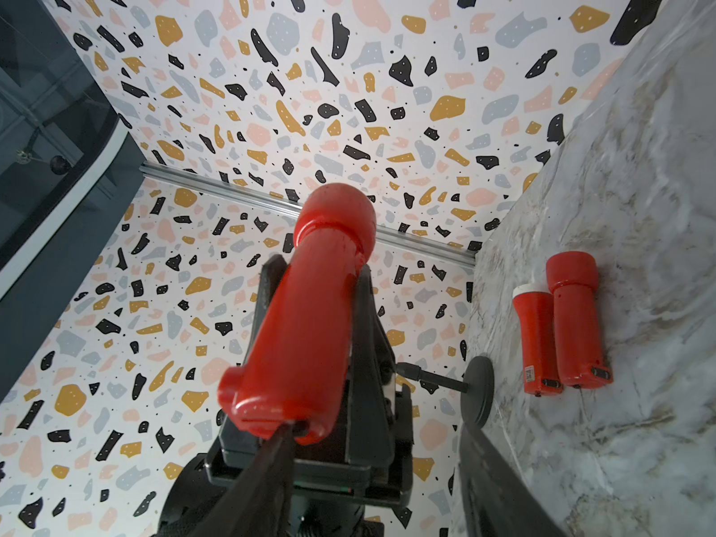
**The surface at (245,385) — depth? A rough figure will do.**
about 10 centimeters

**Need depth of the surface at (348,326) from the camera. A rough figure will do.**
about 12 centimeters

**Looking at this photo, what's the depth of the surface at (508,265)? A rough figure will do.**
about 53 centimeters

